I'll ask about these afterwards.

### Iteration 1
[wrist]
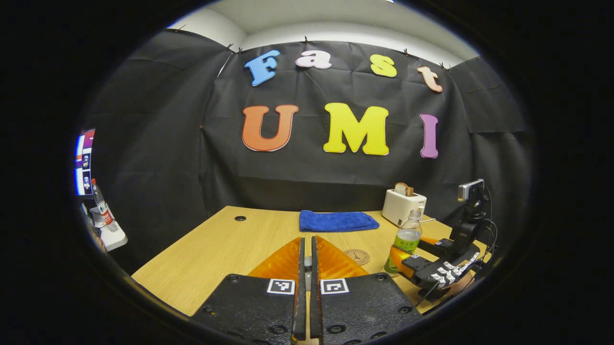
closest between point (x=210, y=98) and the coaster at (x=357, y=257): the coaster at (x=357, y=257)
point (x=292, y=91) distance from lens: 74.9 centimeters
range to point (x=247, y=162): 75.6 centimeters
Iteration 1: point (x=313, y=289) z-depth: 6.3 centimeters

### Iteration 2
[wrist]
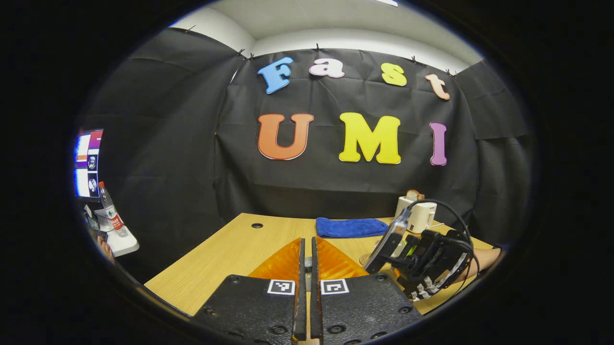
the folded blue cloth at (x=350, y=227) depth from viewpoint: 61.6 centimeters
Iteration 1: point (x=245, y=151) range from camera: 75.7 centimeters
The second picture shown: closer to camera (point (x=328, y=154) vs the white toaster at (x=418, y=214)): the white toaster at (x=418, y=214)
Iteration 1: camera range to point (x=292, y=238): 49.2 centimeters
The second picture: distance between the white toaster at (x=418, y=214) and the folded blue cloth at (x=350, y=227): 31.2 centimeters
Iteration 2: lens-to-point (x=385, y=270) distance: 31.7 centimeters
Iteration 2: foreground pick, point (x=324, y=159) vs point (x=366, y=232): point (x=366, y=232)
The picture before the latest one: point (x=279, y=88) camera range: 75.4 centimeters
